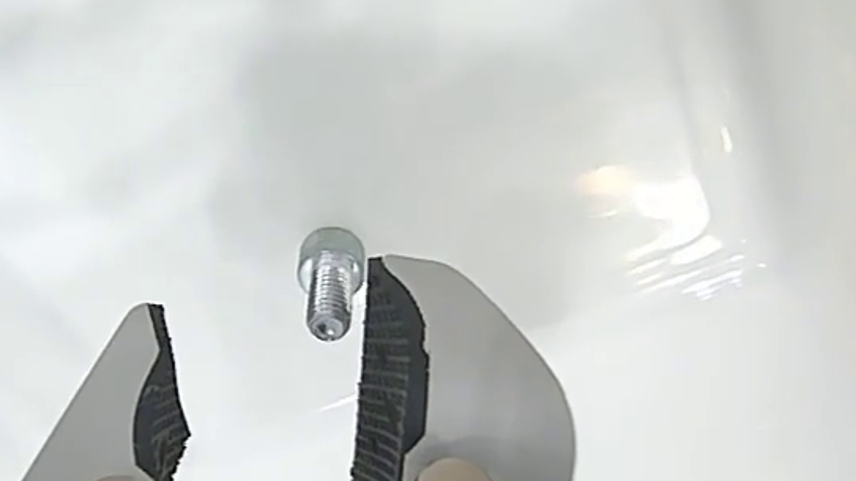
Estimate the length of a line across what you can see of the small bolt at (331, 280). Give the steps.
True span ~ 2.1 cm
Opposite edges: (331, 227), (331, 341)
Apparent span = 341 - 227 = 114 px
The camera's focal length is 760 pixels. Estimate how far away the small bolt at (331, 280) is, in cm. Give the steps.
Distance from the camera = focal length * true span / apparent span = 760 * 2.1 / 114 = 14.0 cm
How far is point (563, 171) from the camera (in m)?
0.131
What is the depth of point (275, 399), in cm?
17.7
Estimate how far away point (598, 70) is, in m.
0.119
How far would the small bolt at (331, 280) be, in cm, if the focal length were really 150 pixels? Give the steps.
Distance from the camera = focal length * true span / apparent span = 150 * 2.1 / 114 = 2.8 cm
